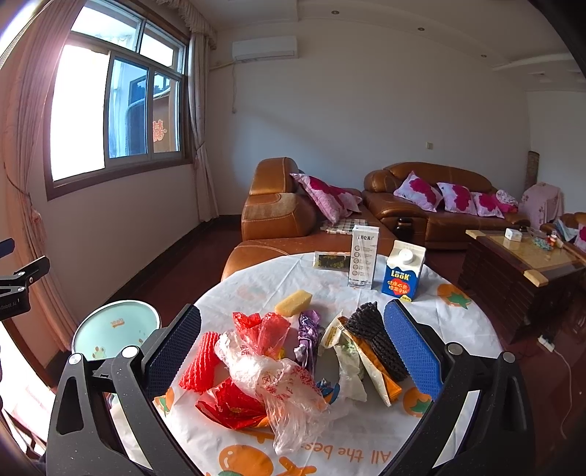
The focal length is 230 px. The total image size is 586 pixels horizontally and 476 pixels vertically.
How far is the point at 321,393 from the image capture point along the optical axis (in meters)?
0.179

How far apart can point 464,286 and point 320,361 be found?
5.545 ft

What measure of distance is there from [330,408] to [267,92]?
2978 mm

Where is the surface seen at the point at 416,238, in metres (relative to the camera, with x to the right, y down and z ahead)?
(1.179, -0.014, 1.871)

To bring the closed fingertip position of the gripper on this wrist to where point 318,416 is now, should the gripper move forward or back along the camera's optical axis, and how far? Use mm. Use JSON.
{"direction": "forward", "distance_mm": 27}

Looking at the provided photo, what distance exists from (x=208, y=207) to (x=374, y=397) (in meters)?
2.730

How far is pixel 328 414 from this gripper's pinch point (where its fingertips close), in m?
0.131

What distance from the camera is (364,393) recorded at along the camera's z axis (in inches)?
8.41

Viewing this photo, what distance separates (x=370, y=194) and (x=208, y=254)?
1.826 metres

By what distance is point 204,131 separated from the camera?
2424 millimetres

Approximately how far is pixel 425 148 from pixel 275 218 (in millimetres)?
2442

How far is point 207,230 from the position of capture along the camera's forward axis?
275.6cm

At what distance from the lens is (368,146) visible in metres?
2.531

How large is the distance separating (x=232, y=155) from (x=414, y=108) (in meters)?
2.468

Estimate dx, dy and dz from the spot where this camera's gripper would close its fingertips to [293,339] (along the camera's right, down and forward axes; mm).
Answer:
(6, 121, 208)

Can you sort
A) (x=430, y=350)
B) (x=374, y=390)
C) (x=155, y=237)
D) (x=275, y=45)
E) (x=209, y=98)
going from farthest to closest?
1. (x=209, y=98)
2. (x=275, y=45)
3. (x=155, y=237)
4. (x=374, y=390)
5. (x=430, y=350)

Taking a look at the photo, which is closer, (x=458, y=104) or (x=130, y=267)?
(x=130, y=267)

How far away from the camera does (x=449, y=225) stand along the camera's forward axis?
174.6 centimetres

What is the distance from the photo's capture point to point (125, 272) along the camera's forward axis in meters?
1.366

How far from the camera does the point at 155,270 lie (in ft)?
5.717

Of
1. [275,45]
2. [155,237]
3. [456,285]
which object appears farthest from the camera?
[275,45]

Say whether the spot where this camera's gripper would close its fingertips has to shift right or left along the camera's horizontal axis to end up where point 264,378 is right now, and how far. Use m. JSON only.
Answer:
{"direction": "left", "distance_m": 0.024}

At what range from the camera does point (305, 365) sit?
0.829 feet

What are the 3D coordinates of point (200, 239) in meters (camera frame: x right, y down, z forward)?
(-1.048, -0.009, 2.509)

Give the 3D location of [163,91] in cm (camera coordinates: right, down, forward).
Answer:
(-135.6, -160.1, 175.5)

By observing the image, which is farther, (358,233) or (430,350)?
(358,233)

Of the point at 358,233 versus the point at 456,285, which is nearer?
the point at 358,233
